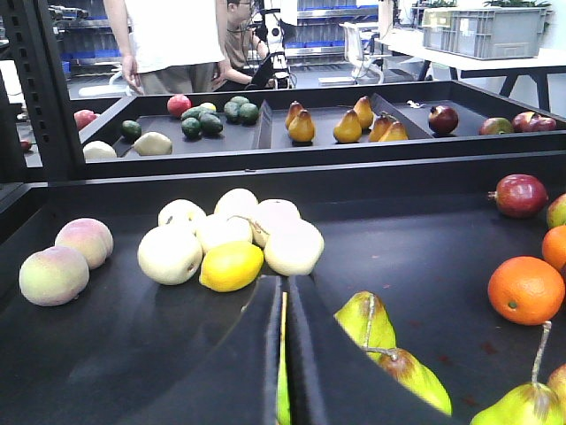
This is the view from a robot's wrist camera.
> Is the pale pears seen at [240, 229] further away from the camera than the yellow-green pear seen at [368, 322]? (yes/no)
Yes
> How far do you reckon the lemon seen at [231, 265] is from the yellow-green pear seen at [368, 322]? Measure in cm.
My estimate is 21.7 centimetres.
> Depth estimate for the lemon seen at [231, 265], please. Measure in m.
0.578 metres.
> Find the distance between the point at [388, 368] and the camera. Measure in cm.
Roughly 35.7 centimetres from the viewpoint.
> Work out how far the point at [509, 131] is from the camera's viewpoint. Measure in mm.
1073 millimetres from the camera.
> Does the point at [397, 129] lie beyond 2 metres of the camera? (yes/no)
No
